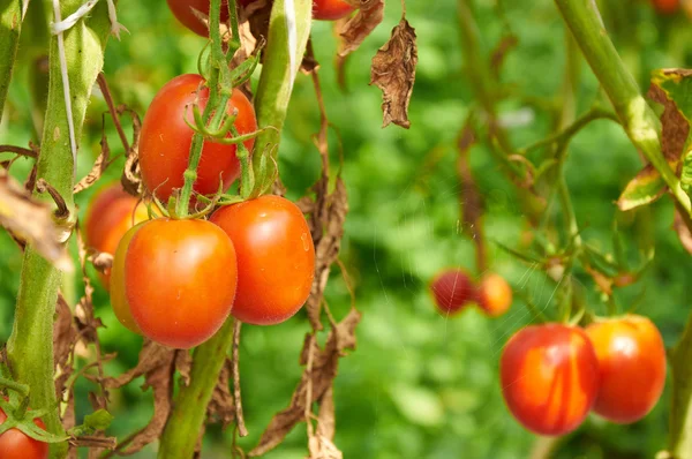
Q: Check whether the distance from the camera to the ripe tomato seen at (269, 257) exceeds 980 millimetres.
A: No.
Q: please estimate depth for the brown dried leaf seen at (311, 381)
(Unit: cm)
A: 79.2 centimetres.
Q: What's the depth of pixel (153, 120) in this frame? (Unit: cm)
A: 65.1 centimetres.
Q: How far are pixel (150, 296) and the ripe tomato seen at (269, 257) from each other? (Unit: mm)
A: 58 millimetres.
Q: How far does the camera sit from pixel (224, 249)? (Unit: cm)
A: 63.7 centimetres.
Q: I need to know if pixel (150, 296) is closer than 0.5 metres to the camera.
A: No.
